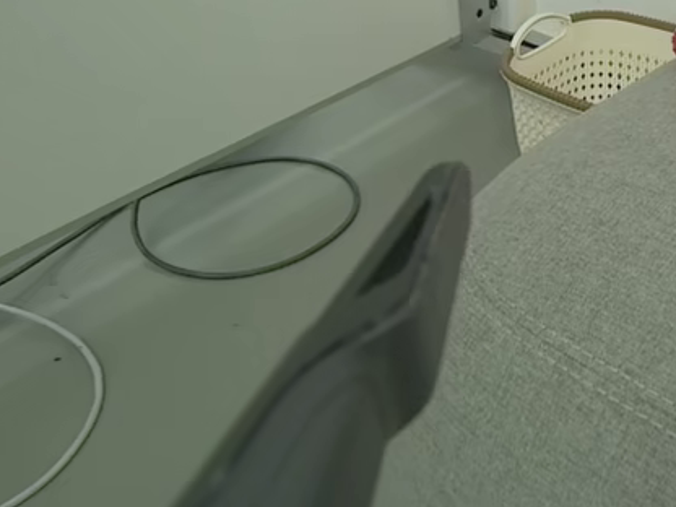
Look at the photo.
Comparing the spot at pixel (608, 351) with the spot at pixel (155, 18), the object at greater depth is the spot at pixel (155, 18).
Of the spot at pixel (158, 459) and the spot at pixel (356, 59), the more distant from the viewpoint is the spot at pixel (356, 59).
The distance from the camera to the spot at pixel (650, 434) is 25 centimeters.
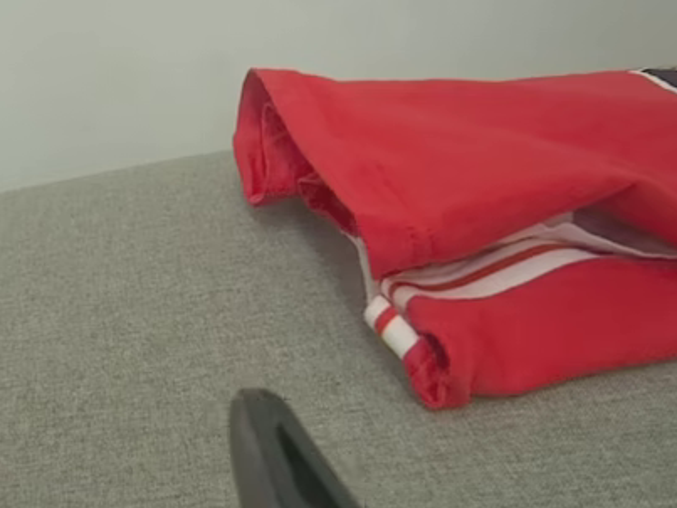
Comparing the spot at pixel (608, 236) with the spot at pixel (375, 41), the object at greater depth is the spot at pixel (375, 41).
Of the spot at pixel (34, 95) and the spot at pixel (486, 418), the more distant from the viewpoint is the spot at pixel (34, 95).
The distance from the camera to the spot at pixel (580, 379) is 25 centimeters.
